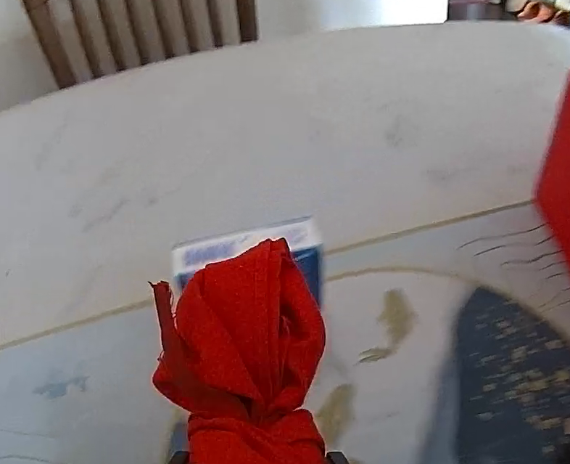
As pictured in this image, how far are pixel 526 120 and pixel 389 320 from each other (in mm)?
250

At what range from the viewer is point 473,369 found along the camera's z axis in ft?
0.892

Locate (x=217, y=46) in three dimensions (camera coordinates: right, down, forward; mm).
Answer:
(-139, -408, 1130)

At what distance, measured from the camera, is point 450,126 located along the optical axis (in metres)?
0.423

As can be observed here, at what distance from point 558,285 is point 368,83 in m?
0.251

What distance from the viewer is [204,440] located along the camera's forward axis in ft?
0.387

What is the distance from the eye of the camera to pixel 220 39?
1.119 meters

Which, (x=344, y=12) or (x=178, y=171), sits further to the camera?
(x=344, y=12)

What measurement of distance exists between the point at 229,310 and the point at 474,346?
19.4 cm

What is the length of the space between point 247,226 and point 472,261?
14.5 centimetres

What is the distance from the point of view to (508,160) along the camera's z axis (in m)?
0.391

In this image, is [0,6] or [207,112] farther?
[0,6]

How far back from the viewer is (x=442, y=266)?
323mm

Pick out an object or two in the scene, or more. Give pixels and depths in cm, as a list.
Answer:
- knotted red cloth (249, 388): 12.6 cm
- table (191, 141): 42.7 cm

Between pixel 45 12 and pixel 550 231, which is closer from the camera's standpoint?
pixel 550 231

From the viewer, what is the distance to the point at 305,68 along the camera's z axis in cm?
49.6

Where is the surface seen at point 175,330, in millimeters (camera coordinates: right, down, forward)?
(-28, 25, 136)

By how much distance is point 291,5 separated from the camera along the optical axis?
1.221 m
